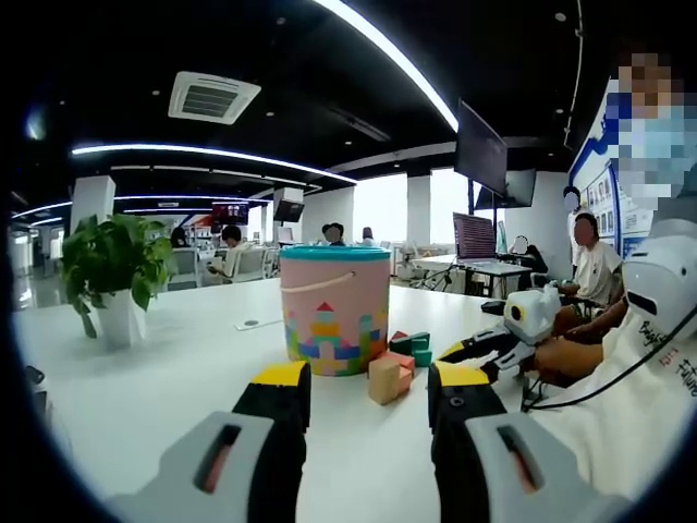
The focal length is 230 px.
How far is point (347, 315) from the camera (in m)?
0.33
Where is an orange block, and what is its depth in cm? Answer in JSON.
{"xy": [405, 362], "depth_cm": 33.7}
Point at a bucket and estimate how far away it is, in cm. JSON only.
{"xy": [334, 288], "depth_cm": 32.4}
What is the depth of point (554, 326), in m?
0.25
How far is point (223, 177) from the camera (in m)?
4.97
